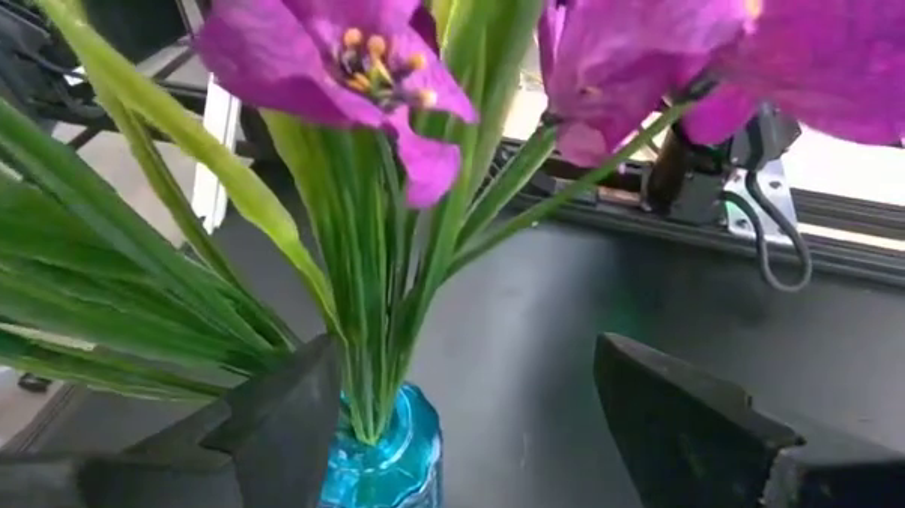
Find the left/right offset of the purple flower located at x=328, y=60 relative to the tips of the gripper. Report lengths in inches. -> 1.0 inches left, more or less.
